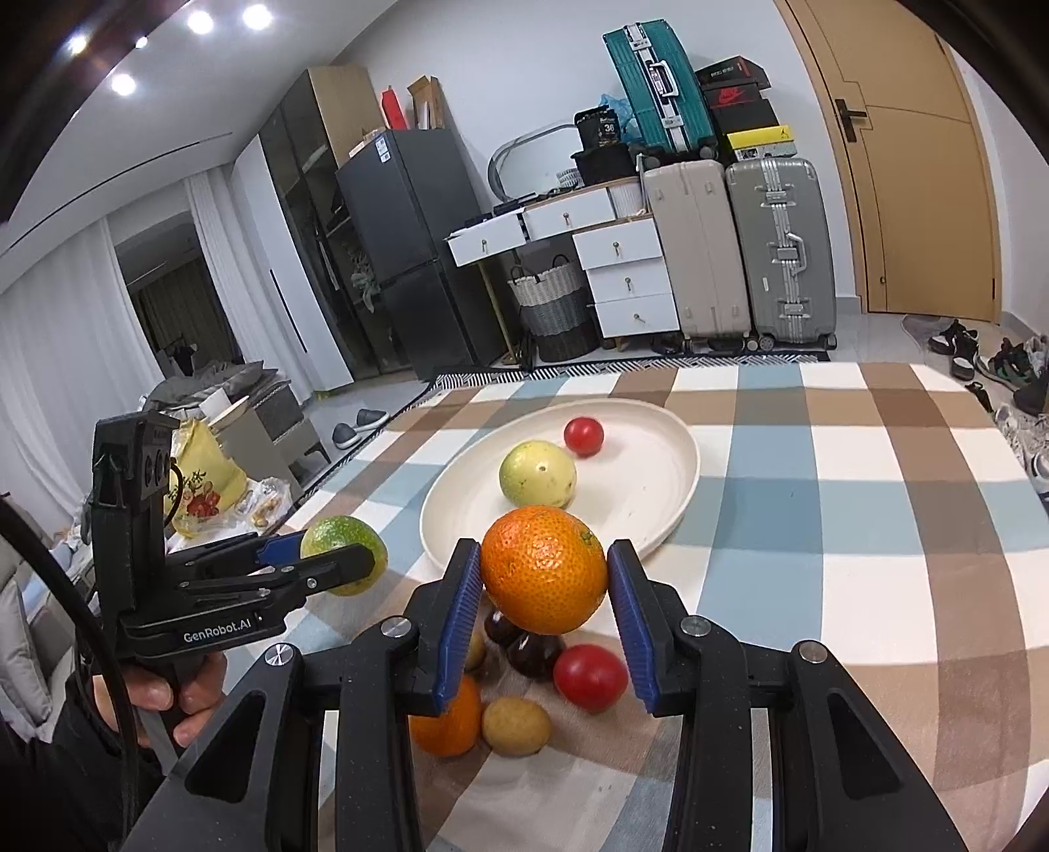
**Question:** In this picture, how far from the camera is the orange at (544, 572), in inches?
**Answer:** 4.5 inches.

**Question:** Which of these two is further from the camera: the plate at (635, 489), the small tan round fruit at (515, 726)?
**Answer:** The plate.

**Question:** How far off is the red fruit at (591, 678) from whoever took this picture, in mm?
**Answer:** 167 millimeters.

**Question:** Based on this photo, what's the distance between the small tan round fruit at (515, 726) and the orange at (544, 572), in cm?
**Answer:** 10.3 centimeters.

